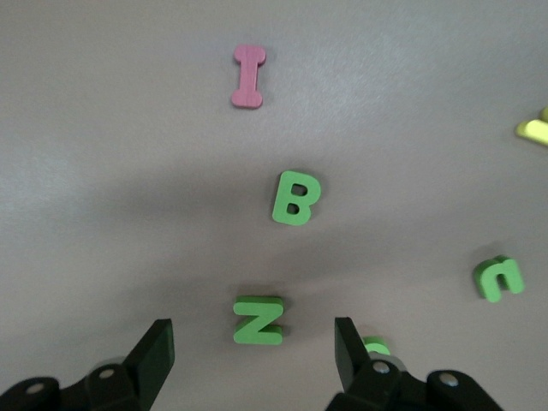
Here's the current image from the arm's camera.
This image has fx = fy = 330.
**How far from the camera would you say the point at (x=348, y=81) is (mm)? Digits only.**
186

**Need depth of the point at (x=457, y=98) from the camera. [mm] Digits only.**
187

**Let me know the depth of the point at (x=156, y=322). [mm] Digits only.**
145

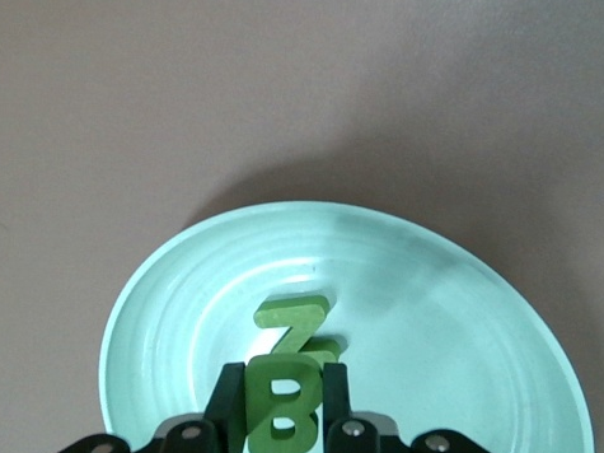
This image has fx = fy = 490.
**How far from the camera would you say the point at (x=439, y=312) is (mm)? Digits only.**
190

**Need depth of the point at (x=354, y=154) from the camera. [mm] Digits only.**
188

**Let me know the depth of the point at (x=486, y=344). [mm] Digits only.**
186

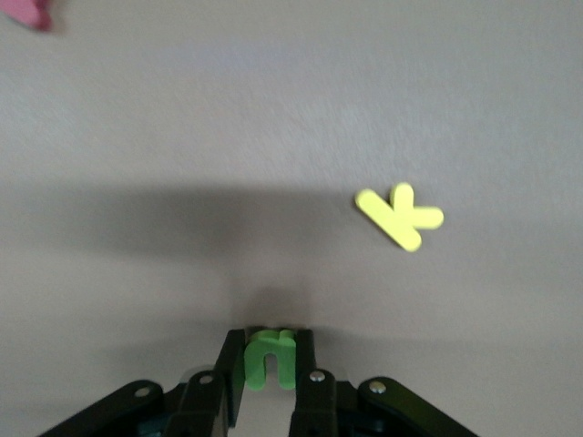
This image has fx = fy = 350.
**How far from the camera would you say the point at (x=207, y=15) is (mm)? Digits only.**
145

**Need depth of the point at (x=28, y=258) from the camera. [mm] Digits only.**
155

**Let me know the depth of the point at (x=250, y=345). [mm] Digits only.**
150

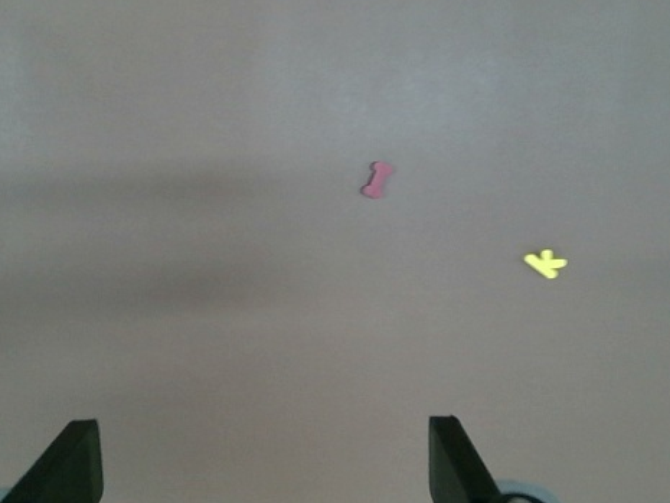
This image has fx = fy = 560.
**How far from the camera would you say the point at (x=505, y=26) is (mm)? Digits only.**
489

**Need depth of the point at (x=225, y=232) from the camera. [mm] Digits only.**
513

**Let me know the depth of the point at (x=154, y=242). [mm] Digits only.**
511

